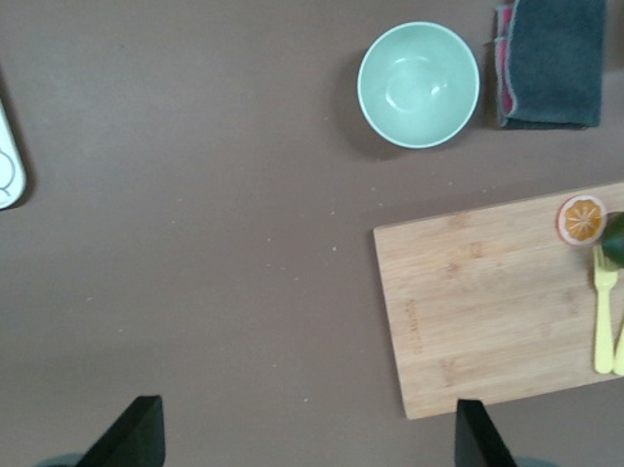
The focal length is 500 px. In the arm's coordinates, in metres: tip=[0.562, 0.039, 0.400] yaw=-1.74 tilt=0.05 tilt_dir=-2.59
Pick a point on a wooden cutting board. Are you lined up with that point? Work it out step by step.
Wooden cutting board: at (491, 298)
Where the gripper would land: (321, 228)
Error right in the image ≈ 0.193 m
Error up in the image ≈ -0.082 m
Image right, in the arm's axes = (cos(yaw), sin(yaw)) = (cos(-1.74), sin(-1.74)) = (-0.168, -0.986)
Image up, in the arm's axes = (-sin(yaw), cos(yaw)) = (0.986, -0.168)
Move = error right × image right + error up × image up = 0.193 × (-0.168, -0.986) + (-0.082) × (0.986, -0.168) = (-0.113, -0.177) m
Target = tip + move = (0.562, 0.039) + (-0.113, -0.177) = (0.449, -0.138) m
Distance to move = √((-0.113)² + (-0.177)²) = 0.210 m
Lined up (within 0.02 m)? 0.210 ≥ 0.02, so no
